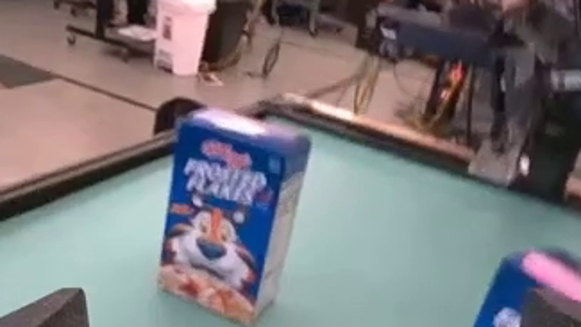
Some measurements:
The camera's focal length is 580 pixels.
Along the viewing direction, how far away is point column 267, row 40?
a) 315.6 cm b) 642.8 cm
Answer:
b
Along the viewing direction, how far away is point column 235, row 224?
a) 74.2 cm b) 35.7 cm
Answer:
b
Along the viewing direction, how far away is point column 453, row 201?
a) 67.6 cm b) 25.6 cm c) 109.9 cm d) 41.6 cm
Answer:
a
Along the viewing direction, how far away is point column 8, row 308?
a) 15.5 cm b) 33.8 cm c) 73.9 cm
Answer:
b
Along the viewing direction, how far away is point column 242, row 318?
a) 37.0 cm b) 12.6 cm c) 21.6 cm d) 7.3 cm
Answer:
a
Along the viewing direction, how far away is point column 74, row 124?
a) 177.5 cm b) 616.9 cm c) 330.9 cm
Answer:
c
